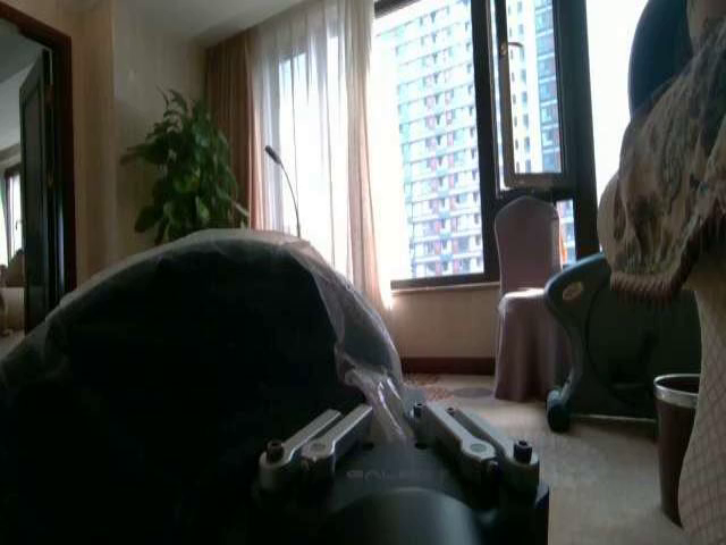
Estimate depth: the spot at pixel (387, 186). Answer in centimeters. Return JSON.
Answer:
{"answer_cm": 293.7}
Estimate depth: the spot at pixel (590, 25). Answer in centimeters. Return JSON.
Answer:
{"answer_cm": 240.5}
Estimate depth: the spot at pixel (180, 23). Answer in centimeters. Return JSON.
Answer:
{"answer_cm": 306.9}
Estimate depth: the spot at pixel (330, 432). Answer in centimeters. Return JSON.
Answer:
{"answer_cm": 15.9}
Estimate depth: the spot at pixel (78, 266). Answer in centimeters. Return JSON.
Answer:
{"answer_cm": 273.8}
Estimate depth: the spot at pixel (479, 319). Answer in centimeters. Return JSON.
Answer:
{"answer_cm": 253.4}
